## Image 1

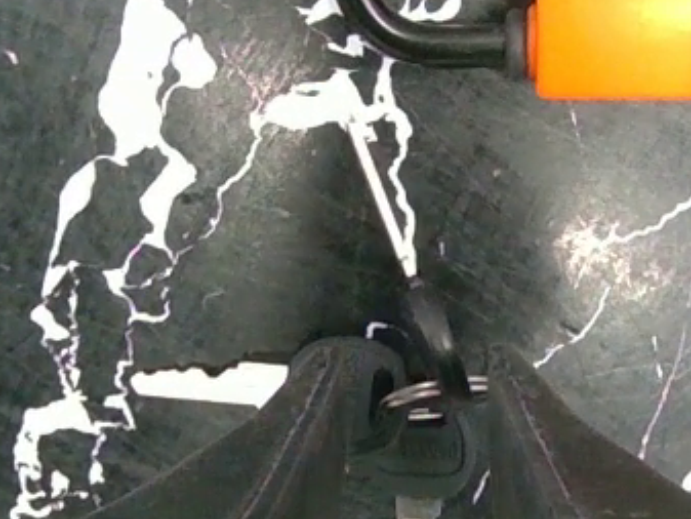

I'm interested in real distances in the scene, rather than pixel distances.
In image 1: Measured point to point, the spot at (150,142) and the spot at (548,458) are 9.6 centimeters apart.
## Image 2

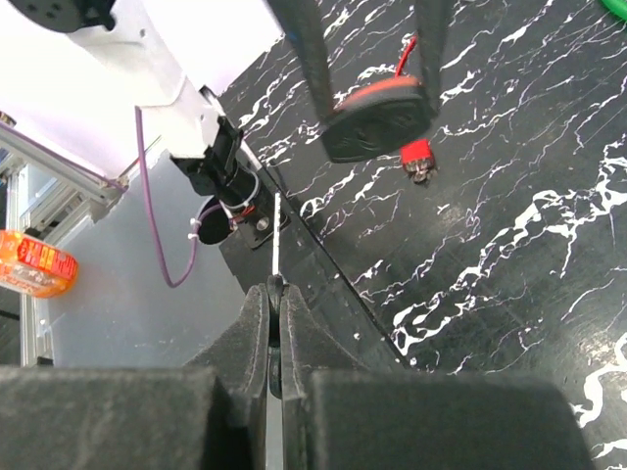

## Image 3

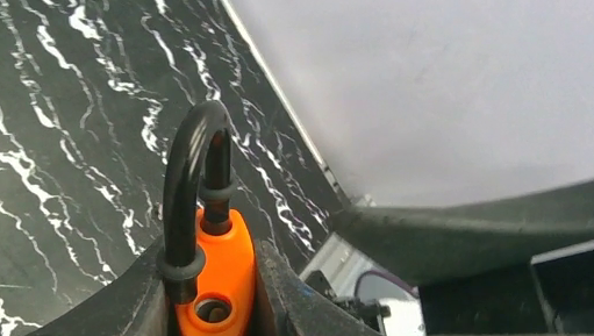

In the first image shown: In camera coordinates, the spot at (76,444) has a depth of 18.6 centimeters.
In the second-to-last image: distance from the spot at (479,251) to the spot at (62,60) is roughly 70.8 centimeters
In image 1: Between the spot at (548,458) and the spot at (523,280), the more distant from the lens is the spot at (523,280).
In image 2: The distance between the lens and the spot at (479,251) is 44.1 centimeters.
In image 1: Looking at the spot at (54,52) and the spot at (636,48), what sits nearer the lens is the spot at (636,48).
